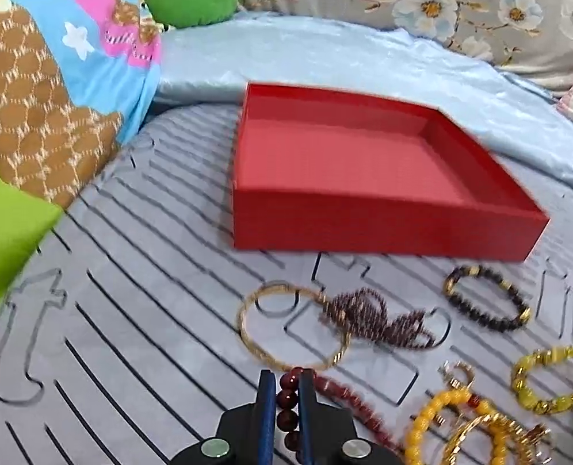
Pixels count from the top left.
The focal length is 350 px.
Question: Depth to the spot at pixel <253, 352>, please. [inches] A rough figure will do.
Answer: That's 7 inches.

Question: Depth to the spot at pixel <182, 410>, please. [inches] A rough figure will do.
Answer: Roughly 6 inches from the viewpoint.

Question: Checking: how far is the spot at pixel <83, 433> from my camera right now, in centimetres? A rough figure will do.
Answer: Close to 13 centimetres.

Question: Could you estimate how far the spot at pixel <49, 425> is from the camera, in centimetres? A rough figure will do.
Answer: It's 12 centimetres away.

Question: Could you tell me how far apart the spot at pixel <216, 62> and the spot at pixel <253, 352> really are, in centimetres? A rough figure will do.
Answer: 44 centimetres

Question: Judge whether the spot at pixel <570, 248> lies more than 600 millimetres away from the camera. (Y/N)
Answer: N

